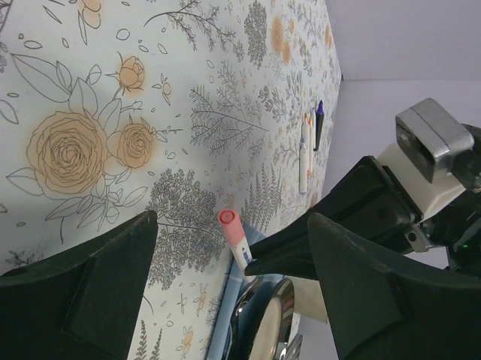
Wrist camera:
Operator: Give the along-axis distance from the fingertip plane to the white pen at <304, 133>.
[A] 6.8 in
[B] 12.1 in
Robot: B
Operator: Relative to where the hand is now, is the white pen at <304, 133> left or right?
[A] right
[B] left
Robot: A
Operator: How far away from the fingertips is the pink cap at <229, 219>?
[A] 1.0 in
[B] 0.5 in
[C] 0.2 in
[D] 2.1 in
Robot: A
